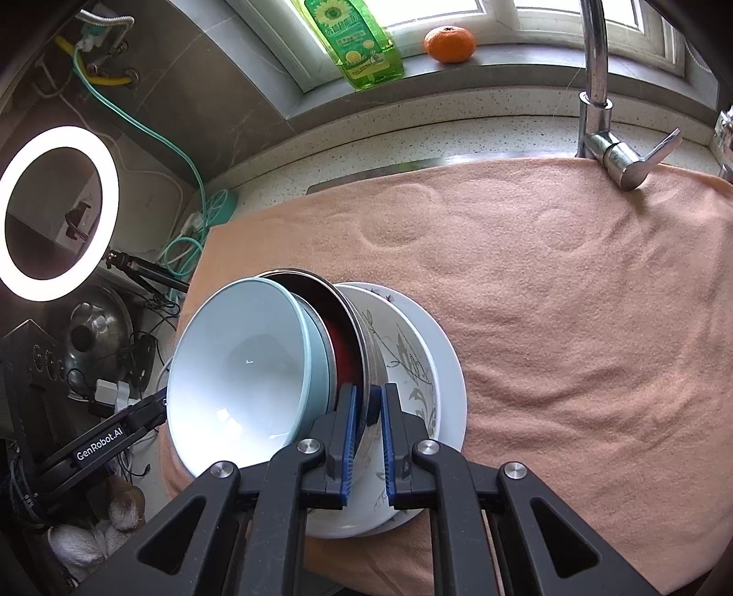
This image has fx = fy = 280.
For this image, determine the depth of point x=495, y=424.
171 millimetres
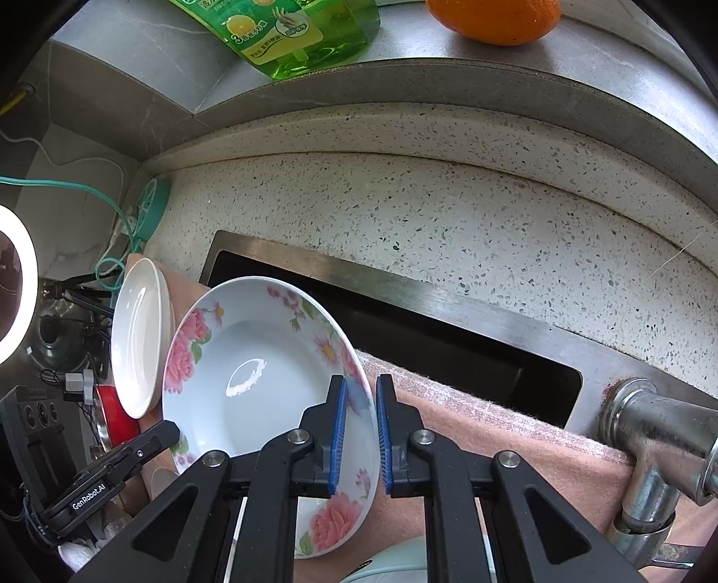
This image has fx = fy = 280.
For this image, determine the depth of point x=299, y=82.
147 millimetres
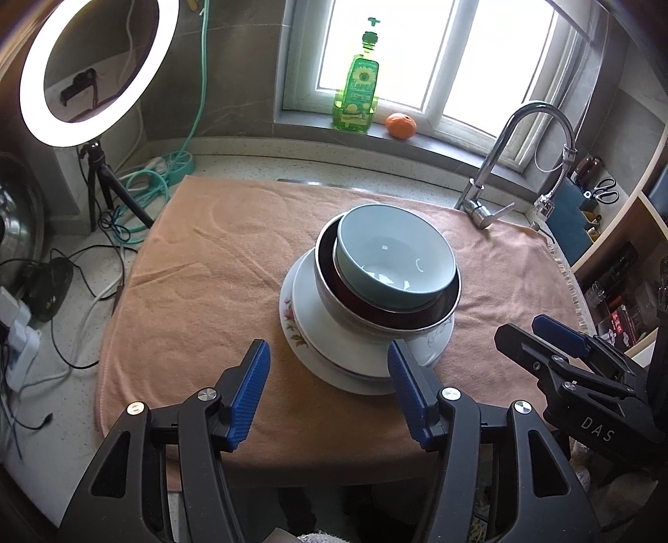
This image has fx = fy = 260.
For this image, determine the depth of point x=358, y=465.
208 millimetres
